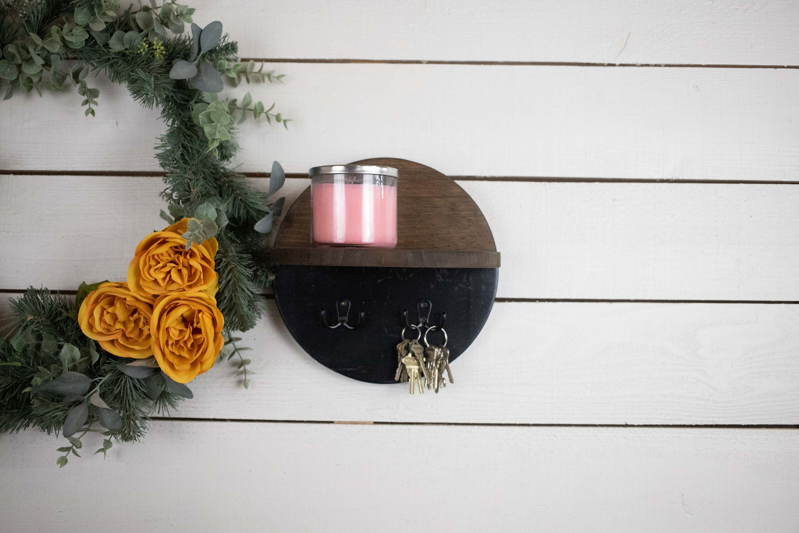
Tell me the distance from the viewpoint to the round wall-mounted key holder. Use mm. 832 millimetres
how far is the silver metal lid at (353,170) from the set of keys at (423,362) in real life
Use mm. 251 millimetres
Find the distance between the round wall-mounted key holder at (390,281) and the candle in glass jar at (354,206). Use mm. 141 millimetres
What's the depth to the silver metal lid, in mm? 729 millimetres
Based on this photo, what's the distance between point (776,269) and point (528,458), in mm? 412 millimetres
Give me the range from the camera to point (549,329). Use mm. 857 millimetres
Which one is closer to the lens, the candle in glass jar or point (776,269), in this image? the candle in glass jar
